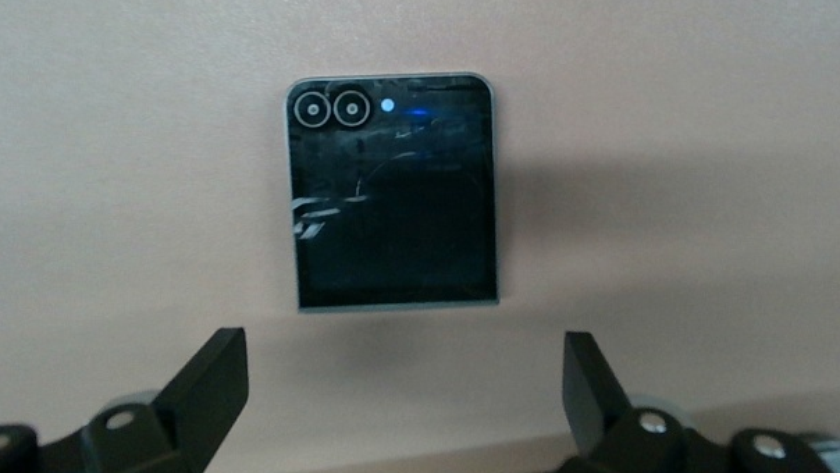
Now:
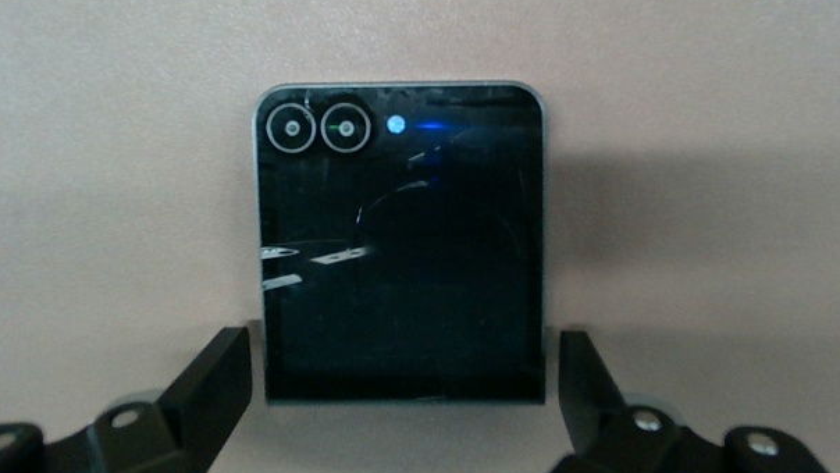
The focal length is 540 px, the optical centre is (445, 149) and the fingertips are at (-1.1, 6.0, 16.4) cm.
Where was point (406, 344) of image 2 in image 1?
[398, 267]
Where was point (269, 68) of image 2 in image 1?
[290, 66]
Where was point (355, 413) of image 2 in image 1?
[362, 323]
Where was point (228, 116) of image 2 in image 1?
[260, 103]
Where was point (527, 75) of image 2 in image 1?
[481, 68]
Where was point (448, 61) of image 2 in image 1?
[423, 59]
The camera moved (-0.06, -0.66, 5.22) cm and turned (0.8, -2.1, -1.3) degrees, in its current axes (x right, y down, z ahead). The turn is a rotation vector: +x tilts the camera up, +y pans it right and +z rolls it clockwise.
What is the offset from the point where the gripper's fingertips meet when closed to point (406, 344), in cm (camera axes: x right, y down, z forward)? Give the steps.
Same point in image 1: (398, 267)
Lens distortion: small
With the camera's turn undone = (398, 267) rotated by (-0.8, 2.1, 1.3) degrees = (415, 274)
Parallax in y = 274 − 344 = -70 px
Pixels from centre = 274 − 149 = 125 px
Depth = (focal length × move down − pixels from centre × move ahead) / parallax = (540 × (-0.66) − 125 × 5.22) / (-70) = (-356.4 − 652.5) / (-70) = -1008.9 / (-70) = 14.4 cm
Right of the camera = (x − centre x) × depth / focal length = (406 − 445) × 14.4 / 540 = -1.0 cm
Down from the camera = (y − centre y) × depth / focal length = (344 − 149) × 14.4 / 540 = 5.2 cm
From the fingertips = (right, down, depth) − fingertips = (-1.0, 5.2, 14.4) − (-1.1, 6.0, 16.4) = (0.1, -0.8, -2.0) cm
Between the fingers? yes
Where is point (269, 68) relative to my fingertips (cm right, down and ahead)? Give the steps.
Same point in image 1: (290, 66)
Lens distortion: small
With the camera's turn undone = (290, 66) rotated by (-0.8, 2.1, 1.3) degrees = (313, 71)
Parallax in x = 313 − 269 = 44 px
Pixels from centre = 313 − 445 = -132 px
Depth = (focal length × move right − pixels from centre × move ahead) / parallax = (540 × (-0.06) − (-132) × 5.22) / 44 = (-32.4 − (-689.04)) / 44 = 656.64 / 44 = 14.9 cm
Right of the camera = (x − centre x) × depth / focal length = (269 − 445) × 14.9 / 540 = -4.9 cm
Down from the camera = (y − centre y) × depth / focal length = (68 − 149) × 14.9 / 540 = -2.2 cm
From the fingertips = (right, down, depth) − fingertips = (-4.9, -2.2, 14.9) − (-1.1, 6.0, 16.4) = (-3.8, -8.2, -1.5) cm
Between the fingers? no
